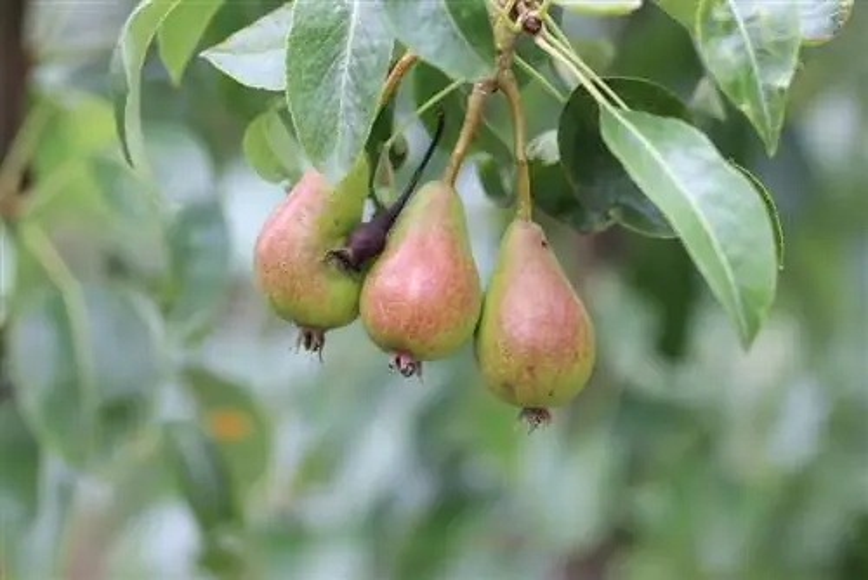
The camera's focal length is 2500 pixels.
* **the pear stem at 518,145 end-to-end length (inches):** 1.6
* **the red blushed pear at 533,327 end-to-end length (inches):** 2.2
* **the red blushed pear at 533,327 grasp width (inches):** 1.2
* **the green leaf at 702,209 distance from the red blushed pear at 533,327 (inches):** 2.9
